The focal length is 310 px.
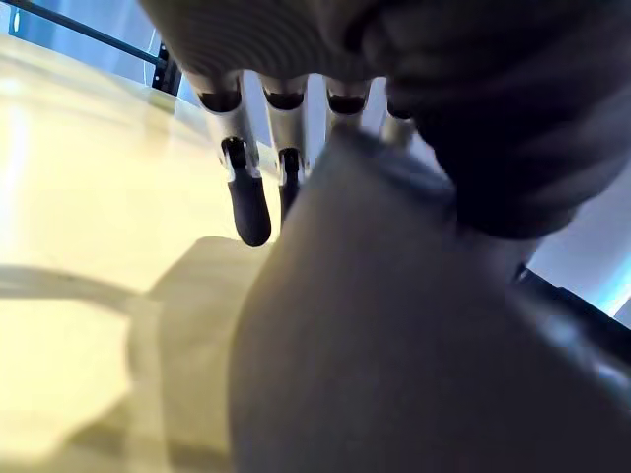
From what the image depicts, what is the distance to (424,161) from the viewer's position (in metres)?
0.085

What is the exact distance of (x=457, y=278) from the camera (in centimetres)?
6.8

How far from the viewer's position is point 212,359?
8.6 centimetres

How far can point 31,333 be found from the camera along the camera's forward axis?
0.073 m

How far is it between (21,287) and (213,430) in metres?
0.065

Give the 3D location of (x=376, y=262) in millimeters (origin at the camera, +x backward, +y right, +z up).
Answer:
(-76, 14, -2)

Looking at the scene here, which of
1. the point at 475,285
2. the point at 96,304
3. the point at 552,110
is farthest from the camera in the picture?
the point at 96,304

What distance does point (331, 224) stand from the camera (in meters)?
0.087

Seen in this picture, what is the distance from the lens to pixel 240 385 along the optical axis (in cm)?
7.8

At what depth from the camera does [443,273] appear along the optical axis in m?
0.069

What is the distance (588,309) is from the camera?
89 millimetres

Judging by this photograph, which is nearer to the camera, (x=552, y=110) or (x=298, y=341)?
(x=552, y=110)

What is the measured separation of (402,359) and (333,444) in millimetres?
22

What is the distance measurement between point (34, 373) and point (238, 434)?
46 millimetres

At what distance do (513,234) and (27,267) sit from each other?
0.425 feet

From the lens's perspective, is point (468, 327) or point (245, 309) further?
point (245, 309)

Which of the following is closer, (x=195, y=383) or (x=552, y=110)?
(x=552, y=110)

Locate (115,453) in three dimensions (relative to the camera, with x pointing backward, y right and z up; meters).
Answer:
(-0.061, -0.041, -0.040)

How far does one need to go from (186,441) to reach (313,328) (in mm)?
37

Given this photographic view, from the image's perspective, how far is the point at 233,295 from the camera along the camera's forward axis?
0.114 meters

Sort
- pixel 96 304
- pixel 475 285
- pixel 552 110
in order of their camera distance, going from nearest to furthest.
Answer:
1. pixel 552 110
2. pixel 475 285
3. pixel 96 304

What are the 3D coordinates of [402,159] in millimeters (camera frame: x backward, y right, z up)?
(-82, 22, 25)

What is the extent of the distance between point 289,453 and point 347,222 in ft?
0.182
